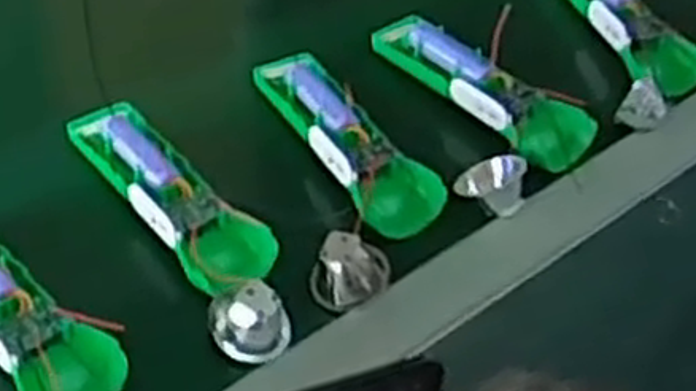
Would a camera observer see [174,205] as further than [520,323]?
No

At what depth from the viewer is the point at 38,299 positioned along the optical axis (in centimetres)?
58.5

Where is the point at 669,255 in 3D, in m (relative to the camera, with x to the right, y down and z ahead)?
(0.174, 0.032, 0.641)

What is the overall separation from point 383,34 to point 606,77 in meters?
0.144

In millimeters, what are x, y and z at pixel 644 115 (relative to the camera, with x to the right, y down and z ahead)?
(172, -47, 684)

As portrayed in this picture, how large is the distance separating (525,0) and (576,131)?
0.170 m

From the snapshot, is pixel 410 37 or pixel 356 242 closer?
pixel 356 242

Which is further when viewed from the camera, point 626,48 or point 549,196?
point 626,48

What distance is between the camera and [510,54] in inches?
33.01

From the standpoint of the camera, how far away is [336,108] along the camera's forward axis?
2.234 ft

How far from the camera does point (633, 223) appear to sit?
0.664 metres

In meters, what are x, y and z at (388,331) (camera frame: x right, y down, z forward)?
(0.022, 0.075, 0.653)

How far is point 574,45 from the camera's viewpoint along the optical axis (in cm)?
77.2

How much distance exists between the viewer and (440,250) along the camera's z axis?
668 mm

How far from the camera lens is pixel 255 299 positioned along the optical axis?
592mm

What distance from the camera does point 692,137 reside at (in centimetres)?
65.3

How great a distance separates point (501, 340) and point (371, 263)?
18.6 cm

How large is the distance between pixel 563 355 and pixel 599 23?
20.8 cm

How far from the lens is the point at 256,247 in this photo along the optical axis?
626mm

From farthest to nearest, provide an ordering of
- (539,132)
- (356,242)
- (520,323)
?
(520,323) → (539,132) → (356,242)

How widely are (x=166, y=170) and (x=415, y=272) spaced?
0.152 m

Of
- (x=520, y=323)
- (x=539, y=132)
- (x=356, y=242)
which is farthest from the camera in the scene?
(x=520, y=323)

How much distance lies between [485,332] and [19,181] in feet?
1.068
